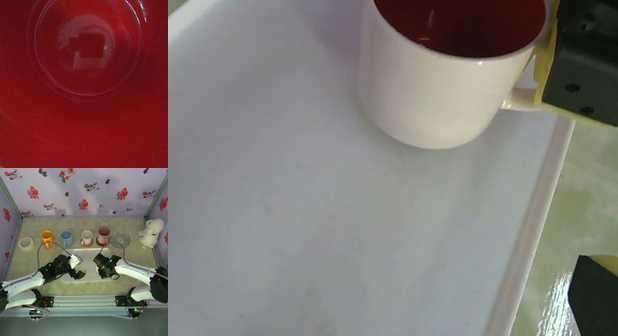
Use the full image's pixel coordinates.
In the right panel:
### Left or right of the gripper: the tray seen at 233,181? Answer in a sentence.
Relative to my fingers, the tray seen at 233,181 is on my left.

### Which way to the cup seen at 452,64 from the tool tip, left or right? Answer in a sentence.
The side of the gripper that the cup seen at 452,64 is on is the right.

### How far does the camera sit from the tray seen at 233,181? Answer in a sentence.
The depth of the tray seen at 233,181 is 9 in.

